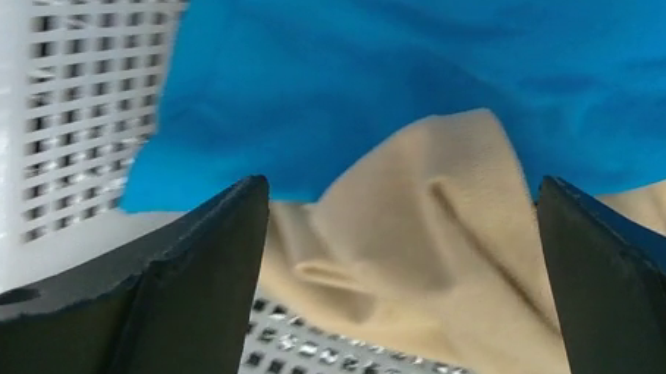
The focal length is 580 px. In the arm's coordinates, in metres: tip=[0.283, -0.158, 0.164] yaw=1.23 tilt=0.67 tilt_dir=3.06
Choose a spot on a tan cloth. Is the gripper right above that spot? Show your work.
Tan cloth: pixel (417, 258)
Going straight down, the gripper lands at: (423, 156)
Gap right in the image ≈ -0.001 m
Gap up in the image ≈ -0.032 m
Image right, in the arm's axes = (cos(yaw), sin(yaw)) = (cos(1.23), sin(1.23)) = (0.334, 0.942)
Image up, in the arm's axes = (-sin(yaw), cos(yaw)) = (-0.942, 0.334)
Move = gap right × image right + gap up × image up = -0.001 × (0.334, 0.942) + (-0.032) × (-0.942, 0.334) = (0.030, -0.012) m
Target = tip + move = (0.283, -0.158) + (0.030, -0.012) = (0.313, -0.170) m
Distance to move = √(0.030² + (-0.012)²) = 0.032 m
Lined up (within 0.02 m)? 0.032 ≥ 0.02, so no
